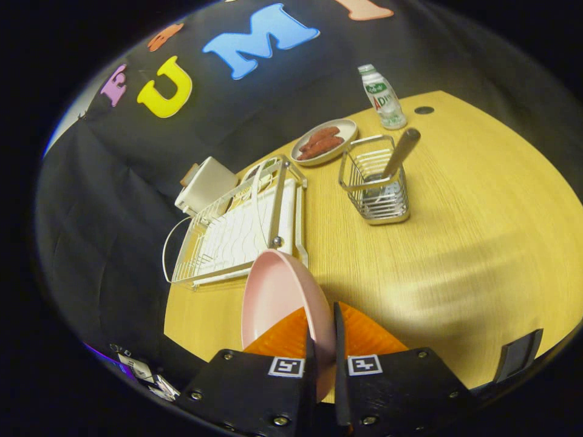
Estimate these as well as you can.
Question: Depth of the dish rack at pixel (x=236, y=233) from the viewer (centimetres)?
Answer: 51.6 cm

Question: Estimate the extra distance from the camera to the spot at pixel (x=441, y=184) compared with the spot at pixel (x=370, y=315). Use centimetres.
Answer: 4.3 cm

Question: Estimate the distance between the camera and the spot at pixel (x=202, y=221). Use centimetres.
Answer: 62.6 cm

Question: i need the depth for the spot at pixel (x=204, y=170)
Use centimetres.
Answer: 62.1 cm

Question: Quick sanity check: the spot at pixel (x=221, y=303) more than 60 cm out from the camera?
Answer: no

